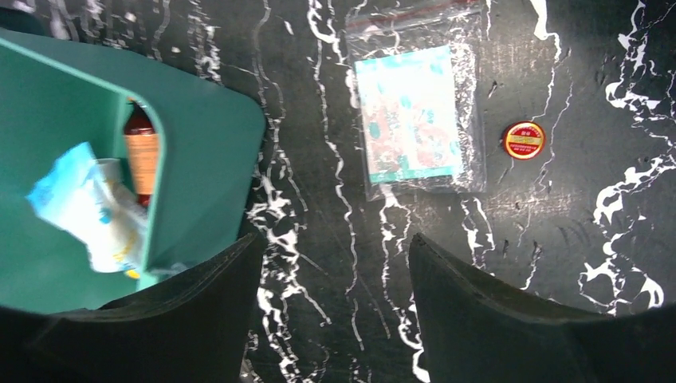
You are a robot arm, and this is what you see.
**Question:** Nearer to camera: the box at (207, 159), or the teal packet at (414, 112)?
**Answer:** the box

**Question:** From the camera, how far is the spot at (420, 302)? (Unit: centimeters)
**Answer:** approximately 12.7 centimeters

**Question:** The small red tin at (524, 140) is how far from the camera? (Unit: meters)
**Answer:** approximately 0.230 meters

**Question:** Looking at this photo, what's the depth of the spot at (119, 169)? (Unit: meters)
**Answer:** approximately 0.311 meters

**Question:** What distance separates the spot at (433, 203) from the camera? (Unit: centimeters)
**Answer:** approximately 26.6 centimeters

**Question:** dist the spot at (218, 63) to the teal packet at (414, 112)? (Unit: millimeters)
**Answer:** approximately 163 millimeters

